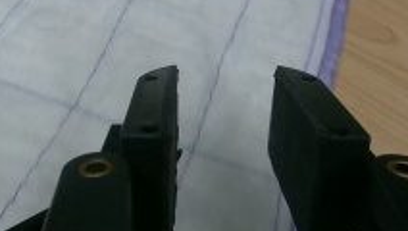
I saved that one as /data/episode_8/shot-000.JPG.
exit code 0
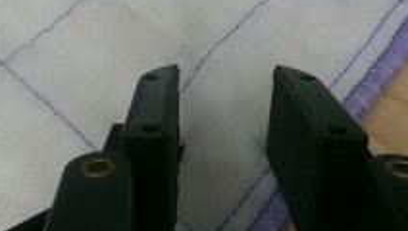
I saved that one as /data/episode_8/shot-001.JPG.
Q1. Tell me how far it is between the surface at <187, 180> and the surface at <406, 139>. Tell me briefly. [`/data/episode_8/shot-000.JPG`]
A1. Estimated: 9 cm.

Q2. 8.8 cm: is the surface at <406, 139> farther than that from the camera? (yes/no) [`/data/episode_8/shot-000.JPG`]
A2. Yes

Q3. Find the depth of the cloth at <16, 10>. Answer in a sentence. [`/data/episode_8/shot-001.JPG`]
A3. Its depth is about 13 cm.

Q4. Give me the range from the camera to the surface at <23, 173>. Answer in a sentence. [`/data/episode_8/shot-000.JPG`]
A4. The depth is 14 cm.

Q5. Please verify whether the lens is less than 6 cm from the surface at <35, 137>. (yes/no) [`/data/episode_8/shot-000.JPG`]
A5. No

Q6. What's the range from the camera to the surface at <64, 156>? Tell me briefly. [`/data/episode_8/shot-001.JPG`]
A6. Estimated at 11 cm.

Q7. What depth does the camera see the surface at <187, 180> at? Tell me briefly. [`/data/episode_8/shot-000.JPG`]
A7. Maybe 14 cm.

